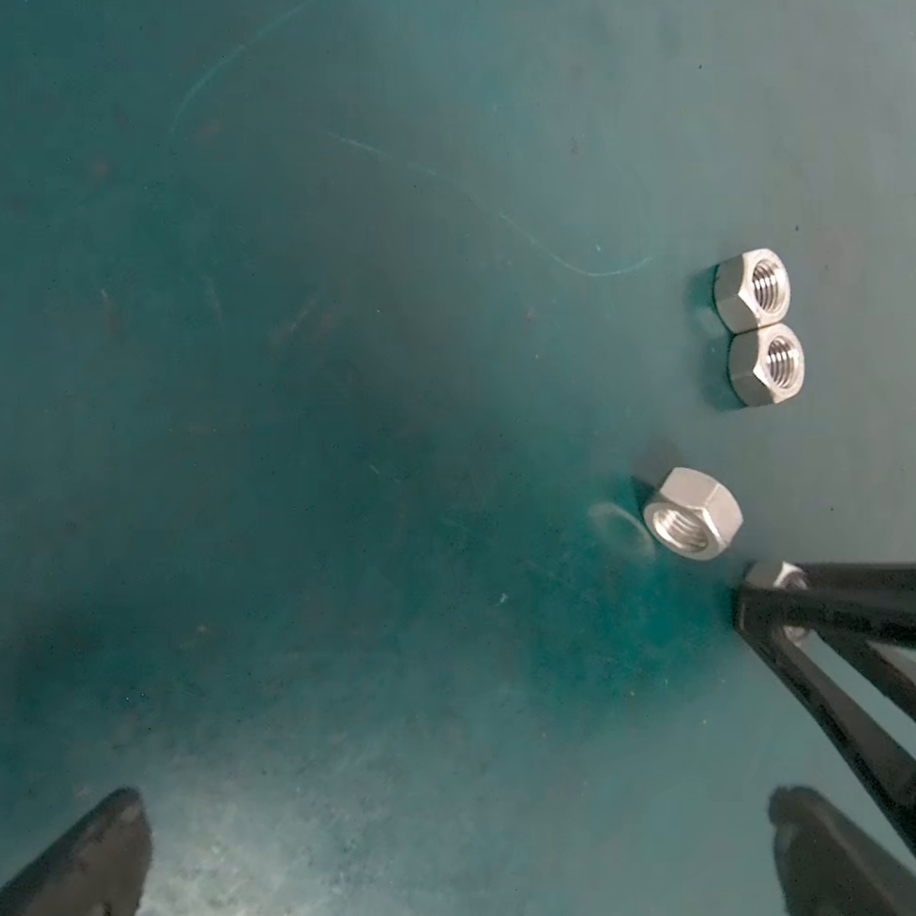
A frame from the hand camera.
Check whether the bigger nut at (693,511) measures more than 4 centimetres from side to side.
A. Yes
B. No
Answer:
B. No
